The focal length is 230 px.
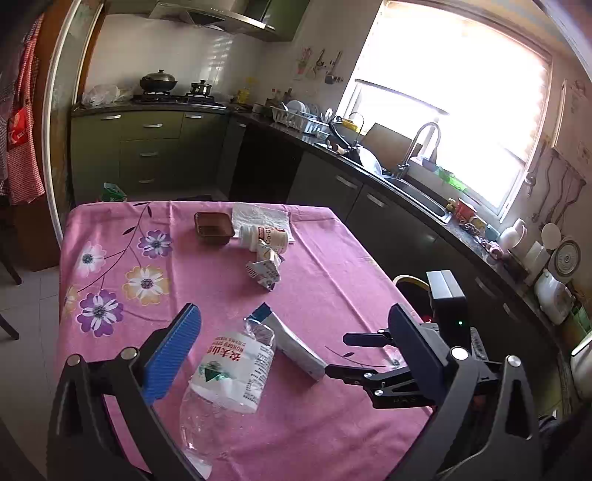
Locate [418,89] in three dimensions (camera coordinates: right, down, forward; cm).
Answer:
(86.3, -106.5, 113.0)

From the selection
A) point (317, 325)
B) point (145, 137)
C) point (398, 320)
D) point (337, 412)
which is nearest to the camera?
point (398, 320)

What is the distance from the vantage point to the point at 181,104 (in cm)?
125.7

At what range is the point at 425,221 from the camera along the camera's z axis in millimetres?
799

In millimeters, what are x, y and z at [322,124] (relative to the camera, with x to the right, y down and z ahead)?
(209, -843, 1461)

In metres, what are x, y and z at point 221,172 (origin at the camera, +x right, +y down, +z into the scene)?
(-0.603, -0.596, 1.784)

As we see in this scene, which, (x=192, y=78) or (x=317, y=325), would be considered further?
(x=192, y=78)

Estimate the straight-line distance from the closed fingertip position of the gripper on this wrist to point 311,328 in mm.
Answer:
199

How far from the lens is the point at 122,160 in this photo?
3.886ft

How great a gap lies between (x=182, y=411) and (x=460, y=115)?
1.758 m

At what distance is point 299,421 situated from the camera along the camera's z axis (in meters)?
0.192

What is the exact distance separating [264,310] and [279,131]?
4.031 feet

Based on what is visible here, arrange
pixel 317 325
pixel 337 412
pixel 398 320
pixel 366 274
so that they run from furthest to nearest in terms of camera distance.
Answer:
pixel 366 274 > pixel 317 325 > pixel 337 412 > pixel 398 320

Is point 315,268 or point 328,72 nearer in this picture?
point 315,268

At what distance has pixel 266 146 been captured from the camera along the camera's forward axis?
4.449ft

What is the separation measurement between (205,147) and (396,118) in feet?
4.835

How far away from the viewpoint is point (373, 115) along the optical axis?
144.2 cm

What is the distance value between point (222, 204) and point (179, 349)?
1.299ft

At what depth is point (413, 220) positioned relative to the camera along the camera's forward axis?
2.746 feet

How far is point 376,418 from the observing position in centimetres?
21.0

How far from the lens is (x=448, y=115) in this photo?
105.4 cm

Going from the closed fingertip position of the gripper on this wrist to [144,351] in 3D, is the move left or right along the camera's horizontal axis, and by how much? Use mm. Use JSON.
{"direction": "left", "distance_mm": 57}

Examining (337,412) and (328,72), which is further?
(328,72)

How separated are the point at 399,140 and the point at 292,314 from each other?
1.410 m

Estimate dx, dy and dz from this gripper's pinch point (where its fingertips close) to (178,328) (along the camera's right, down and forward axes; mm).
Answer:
(-50, 3, -45)

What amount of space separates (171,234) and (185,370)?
240 mm

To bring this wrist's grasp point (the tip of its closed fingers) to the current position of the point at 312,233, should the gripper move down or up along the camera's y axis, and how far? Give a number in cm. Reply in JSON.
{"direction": "up", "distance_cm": 5.7}
